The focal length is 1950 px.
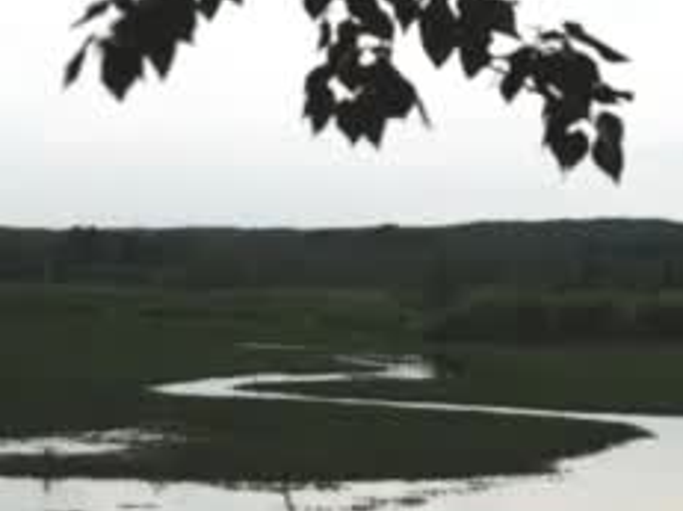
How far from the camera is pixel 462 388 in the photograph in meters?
34.3

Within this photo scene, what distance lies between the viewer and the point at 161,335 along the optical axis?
4625cm

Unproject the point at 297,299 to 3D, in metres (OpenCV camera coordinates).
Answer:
(-1.70, 1.71, 75.05)

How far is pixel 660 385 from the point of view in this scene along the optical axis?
3523cm

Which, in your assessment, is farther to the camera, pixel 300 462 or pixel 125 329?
pixel 125 329

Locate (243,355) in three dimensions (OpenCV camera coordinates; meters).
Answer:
(-2.10, 2.16, 41.96)

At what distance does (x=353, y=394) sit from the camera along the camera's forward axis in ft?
107

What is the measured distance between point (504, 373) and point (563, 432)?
34.8 ft

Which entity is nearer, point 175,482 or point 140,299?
point 175,482

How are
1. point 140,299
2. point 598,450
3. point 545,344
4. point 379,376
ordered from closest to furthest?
point 598,450 < point 379,376 < point 545,344 < point 140,299

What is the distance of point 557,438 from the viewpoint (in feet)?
86.6

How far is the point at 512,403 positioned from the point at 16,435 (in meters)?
9.32

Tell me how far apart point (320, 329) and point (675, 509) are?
114 feet

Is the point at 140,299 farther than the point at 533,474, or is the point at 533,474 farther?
the point at 140,299

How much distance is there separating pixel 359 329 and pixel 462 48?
5171 cm

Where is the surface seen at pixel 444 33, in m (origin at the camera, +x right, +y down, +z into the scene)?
(0.21, -0.46, 4.00)

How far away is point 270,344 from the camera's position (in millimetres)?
46392

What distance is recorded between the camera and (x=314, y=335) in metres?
51.3

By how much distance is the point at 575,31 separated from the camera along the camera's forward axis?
3978 mm

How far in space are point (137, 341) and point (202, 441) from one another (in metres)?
19.7

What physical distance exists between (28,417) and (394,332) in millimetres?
27232

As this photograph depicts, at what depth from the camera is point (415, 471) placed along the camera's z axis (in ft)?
74.5

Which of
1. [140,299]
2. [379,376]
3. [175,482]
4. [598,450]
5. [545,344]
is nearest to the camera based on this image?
[175,482]
